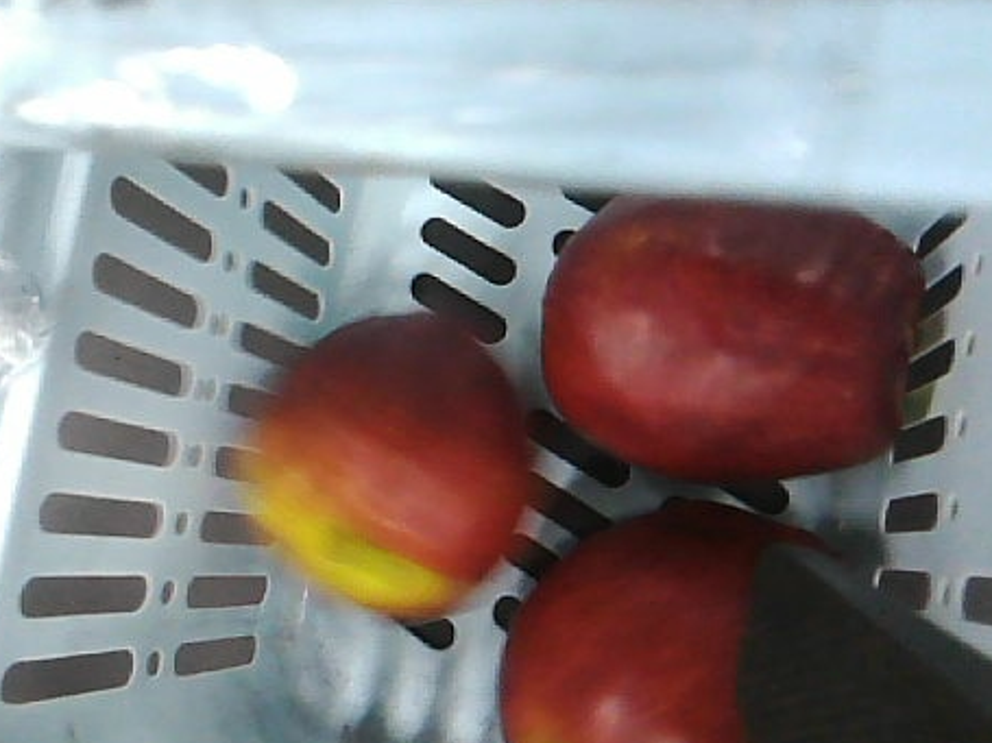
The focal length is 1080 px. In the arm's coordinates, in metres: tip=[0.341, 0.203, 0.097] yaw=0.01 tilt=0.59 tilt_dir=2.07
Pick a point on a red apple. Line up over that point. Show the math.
Red apple: pixel (622, 659)
Going straight down, the gripper lands at: (543, 569)
Gap right in the image ≈ 0.023 m
Gap up in the image ≈ -0.016 m
Image right, in the arm's axes = (cos(yaw), sin(yaw)) = (cos(0.01), sin(0.01)) = (1.000, 0.010)
Image up, in the arm's axes = (-sin(yaw), cos(yaw)) = (-0.010, 1.000)
Move = gap right × image right + gap up × image up = 0.023 × (1.000, 0.010) + (-0.016) × (-0.010, 1.000) = (0.023, -0.016) m
New position = tip + move = (0.341, 0.203) + (0.023, -0.016) = (0.364, 0.187) m
Distance to move = √(0.023² + (-0.016)²) = 0.028 m
Already lined up (within 0.02 m)? 0.028 ≥ 0.02, so no
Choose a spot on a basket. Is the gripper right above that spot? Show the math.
Basket: pixel (201, 739)
Going straight down, the gripper lands at: (543, 569)
Gap right in the image ≈ -0.078 m
Gap up in the image ≈ -0.041 m
Image right, in the arm's axes = (cos(yaw), sin(yaw)) = (cos(0.01), sin(0.01)) = (1.000, 0.010)
Image up, in the arm's axes = (-sin(yaw), cos(yaw)) = (-0.010, 1.000)
Move = gap right × image right + gap up × image up = -0.078 × (1.000, 0.010) + (-0.041) × (-0.010, 1.000) = (-0.078, -0.042) m
New position = tip + move = (0.341, 0.203) + (-0.078, -0.042) = (0.263, 0.161) m
Distance to move = √((-0.078)² + (-0.042)²) = 0.089 m
Lined up (within 0.02 m)? 0.089 ≥ 0.02, so no
